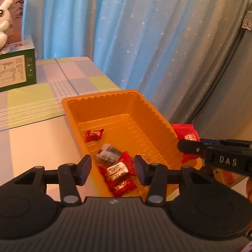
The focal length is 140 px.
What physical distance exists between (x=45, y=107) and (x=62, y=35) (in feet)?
1.699

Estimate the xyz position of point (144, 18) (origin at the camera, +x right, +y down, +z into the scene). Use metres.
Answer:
(0.111, -0.563, 0.608)

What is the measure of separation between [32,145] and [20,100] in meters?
0.167

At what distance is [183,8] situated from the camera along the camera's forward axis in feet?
1.960

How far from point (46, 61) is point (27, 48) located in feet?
0.772

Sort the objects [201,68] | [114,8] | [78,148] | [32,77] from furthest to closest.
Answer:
1. [201,68]
2. [114,8]
3. [32,77]
4. [78,148]

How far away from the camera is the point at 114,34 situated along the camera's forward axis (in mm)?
686

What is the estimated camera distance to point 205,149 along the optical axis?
15.4cm

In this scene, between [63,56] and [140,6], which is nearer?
[140,6]

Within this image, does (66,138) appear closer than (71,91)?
Yes

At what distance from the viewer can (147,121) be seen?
14.76 inches

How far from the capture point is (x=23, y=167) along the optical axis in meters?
0.224

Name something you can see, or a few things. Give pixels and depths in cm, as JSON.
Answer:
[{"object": "green box", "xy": [7, 74], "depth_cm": 30.8}, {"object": "small red candy", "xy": [94, 135], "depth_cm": 31.3}, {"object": "orange plastic tray", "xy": [158, 120], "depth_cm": 35.0}]

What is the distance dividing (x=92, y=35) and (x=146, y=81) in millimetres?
533

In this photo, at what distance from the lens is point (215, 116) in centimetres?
97.2

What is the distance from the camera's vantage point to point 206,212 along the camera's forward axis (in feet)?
0.158

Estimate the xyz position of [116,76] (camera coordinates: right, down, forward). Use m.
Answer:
(-0.058, -0.310, 0.869)

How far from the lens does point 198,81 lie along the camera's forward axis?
3.564 ft
